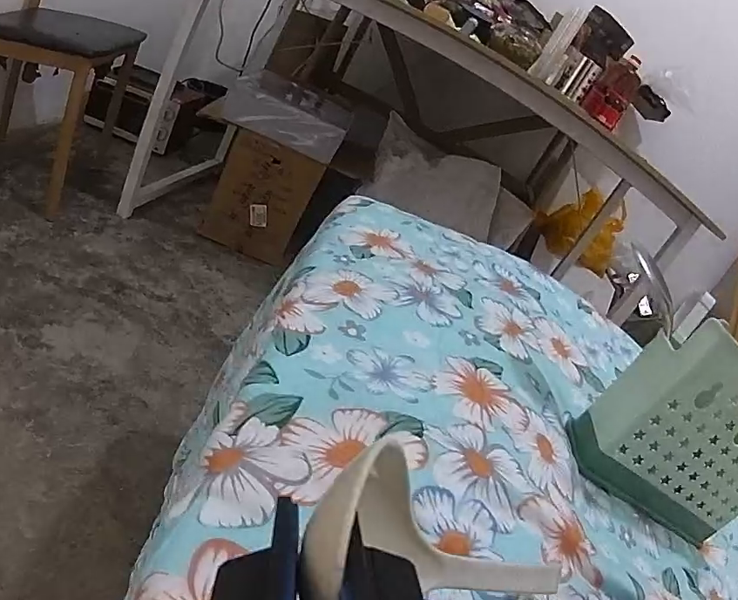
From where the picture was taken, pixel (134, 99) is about 59.7 in away.
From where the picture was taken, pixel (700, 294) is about 83.1 in away.
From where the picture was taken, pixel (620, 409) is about 13.3 in away.
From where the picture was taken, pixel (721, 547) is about 15.0 in away.
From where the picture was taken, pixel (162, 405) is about 33.1 in away.
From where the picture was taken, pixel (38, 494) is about 23.3 in away.
